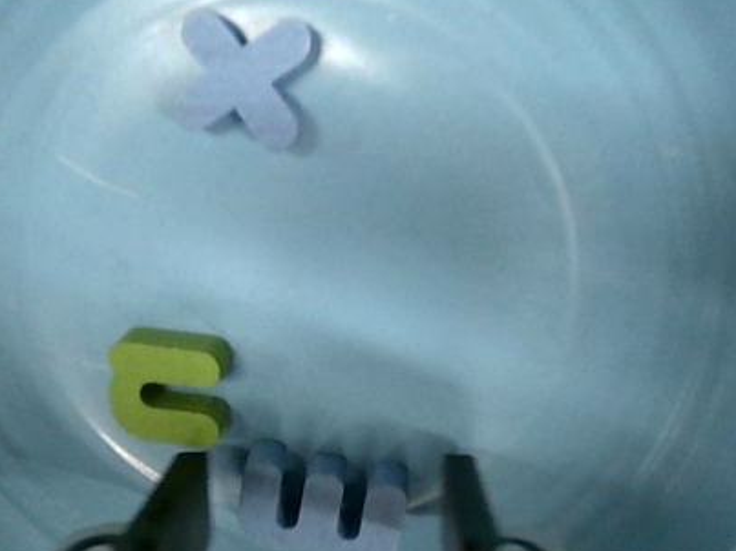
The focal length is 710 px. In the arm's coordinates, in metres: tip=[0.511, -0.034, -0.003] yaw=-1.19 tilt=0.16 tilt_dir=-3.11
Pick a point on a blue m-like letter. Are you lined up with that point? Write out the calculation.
Blue m-like letter: pixel (324, 506)
Where the gripper would land: (323, 516)
Error right in the picture: about 0.001 m
Error up in the picture: about 0.007 m
Picture right, in the arm's axes = (cos(yaw), sin(yaw)) = (cos(-1.19), sin(-1.19)) = (0.372, -0.928)
Picture up, in the arm's axes = (-sin(yaw), cos(yaw)) = (0.928, 0.372)
Move = error right * picture right + error up * picture up = 0.001 * (0.372, -0.928) + 0.007 * (0.928, 0.372) = (0.007, 0.002) m
Goal = tip + move = (0.511, -0.034) + (0.007, 0.002) = (0.518, -0.032) m
Distance to move = sqrt(0.007^2 + 0.002^2) = 0.007 m
Lined up (within 0.02 m)? 0.007 < 0.02, so yes
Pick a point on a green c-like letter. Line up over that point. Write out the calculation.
Green c-like letter: pixel (132, 398)
Where the gripper would land: (323, 516)
Error right in the picture: about -0.038 m
Error up in the picture: about 0.034 m
Picture right, in the arm's axes = (cos(yaw), sin(yaw)) = (cos(-1.19), sin(-1.19)) = (0.372, -0.928)
Picture up, in the arm's axes = (-sin(yaw), cos(yaw)) = (0.928, 0.372)
Move = error right * picture right + error up * picture up = -0.038 * (0.372, -0.928) + 0.034 * (0.928, 0.372) = (0.017, 0.048) m
Goal = tip + move = (0.511, -0.034) + (0.017, 0.048) = (0.528, 0.014) m
Distance to move = sqrt(0.017^2 + 0.048^2) = 0.051 m
Lined up before moving (within 0.02 m)? 0.051 >= 0.02, so no
